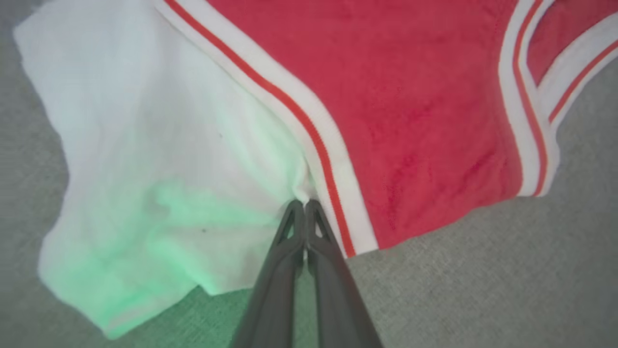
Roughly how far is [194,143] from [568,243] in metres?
0.198

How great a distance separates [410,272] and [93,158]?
168mm

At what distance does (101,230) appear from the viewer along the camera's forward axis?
113mm

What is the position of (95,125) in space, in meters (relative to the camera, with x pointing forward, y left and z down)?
(0.121, 0.110, -0.023)

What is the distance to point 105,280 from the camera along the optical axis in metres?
0.105

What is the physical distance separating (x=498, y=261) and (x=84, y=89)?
0.764ft

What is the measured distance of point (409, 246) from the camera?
0.113 m

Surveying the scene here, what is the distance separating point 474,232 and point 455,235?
11 mm

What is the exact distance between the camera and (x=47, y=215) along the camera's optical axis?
0.117 meters

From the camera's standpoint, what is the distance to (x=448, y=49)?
0.114m

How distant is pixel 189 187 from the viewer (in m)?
0.107

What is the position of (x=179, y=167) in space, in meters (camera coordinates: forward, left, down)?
(0.109, 0.058, 0.000)

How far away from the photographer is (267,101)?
0.361ft

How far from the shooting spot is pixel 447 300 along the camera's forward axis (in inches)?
4.46

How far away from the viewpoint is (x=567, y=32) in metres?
0.113

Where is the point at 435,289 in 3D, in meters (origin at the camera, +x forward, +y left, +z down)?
(0.113, -0.062, 0.058)

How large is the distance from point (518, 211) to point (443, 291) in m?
0.056

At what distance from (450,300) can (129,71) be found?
190 mm
